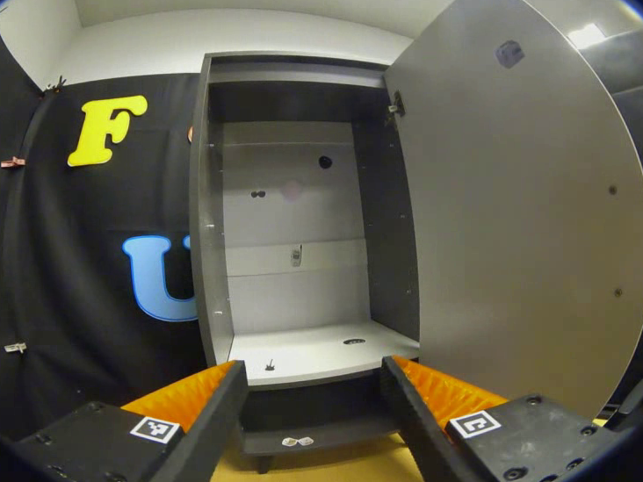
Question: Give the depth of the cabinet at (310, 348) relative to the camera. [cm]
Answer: about 53.8 cm

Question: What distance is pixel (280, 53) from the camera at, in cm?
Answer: about 42.7 cm

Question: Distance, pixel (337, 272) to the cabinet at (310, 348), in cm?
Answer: about 25.6 cm

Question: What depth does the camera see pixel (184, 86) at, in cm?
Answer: about 83.1 cm

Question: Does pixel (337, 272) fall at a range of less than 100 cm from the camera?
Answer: yes

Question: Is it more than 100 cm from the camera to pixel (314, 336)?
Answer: no

